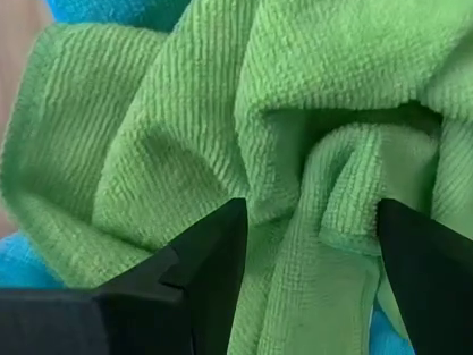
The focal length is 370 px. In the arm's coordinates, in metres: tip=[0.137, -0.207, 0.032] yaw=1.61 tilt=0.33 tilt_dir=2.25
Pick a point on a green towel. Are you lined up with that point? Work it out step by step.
Green towel: pixel (338, 90)
Spot straight below the gripper: (314, 215)
Offset right in the image ≈ 0.004 m
Offset up in the image ≈ 0.038 m
Image right, in the arm's axes = (cos(yaw), sin(yaw)) = (cos(1.61), sin(1.61)) = (-0.039, 0.999)
Image up, in the arm's axes = (-sin(yaw), cos(yaw)) = (-0.999, -0.039)
Move = offset right × image right + offset up × image up = 0.004 × (-0.039, 0.999) + 0.038 × (-0.999, -0.039) = (-0.038, 0.003) m
New position = tip + move = (0.137, -0.207) + (-0.038, 0.003) = (0.099, -0.204) m
Length of the move = √((-0.038)² + 0.003²) = 0.038 m
Lined up (within 0.02 m)? 0.038 ≥ 0.02, so no
